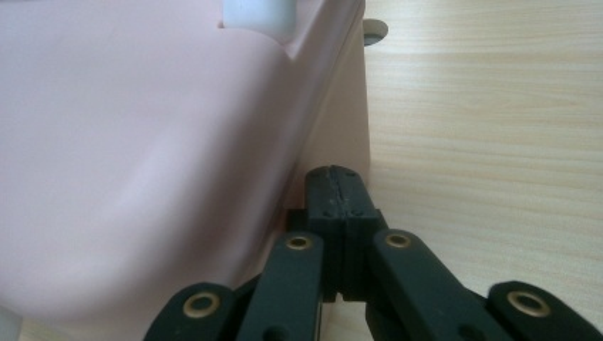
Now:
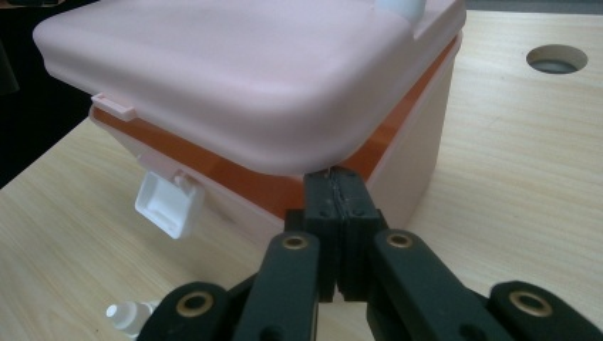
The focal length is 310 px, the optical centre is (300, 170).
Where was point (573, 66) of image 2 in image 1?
[383, 37]
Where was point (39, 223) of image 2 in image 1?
out of view
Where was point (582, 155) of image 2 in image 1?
[377, 118]
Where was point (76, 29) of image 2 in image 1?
out of view
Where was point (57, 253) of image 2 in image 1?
out of view
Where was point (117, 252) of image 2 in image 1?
out of view
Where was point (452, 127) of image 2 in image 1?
hidden
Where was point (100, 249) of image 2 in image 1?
out of view
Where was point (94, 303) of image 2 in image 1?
out of view
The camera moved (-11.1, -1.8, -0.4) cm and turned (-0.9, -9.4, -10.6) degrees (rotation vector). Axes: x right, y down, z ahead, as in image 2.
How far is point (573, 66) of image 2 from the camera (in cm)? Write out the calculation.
Match in image 1: (383, 37)
Lens distortion: small
Corrected for the turn = (383, 37) rotated by (0.9, 9.4, 10.6) degrees = (467, 46)
Disparity in x = 467 − 573 = -106 px
Pixels from centre = 467 − 300 = 167 px
Depth = (focal length × move right − pixels from centre × move ahead) ÷ disparity = (310 × (-11.1) − 167 × (-0.4)) ÷ (-106) = (-3441 − (-66.8)) ÷ (-106) = -3374.2 ÷ (-106) = 31.8 cm
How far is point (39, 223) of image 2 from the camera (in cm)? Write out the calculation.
Match in image 1: out of view, so can't triangulate
Depth by eye ≈ 35.3 cm
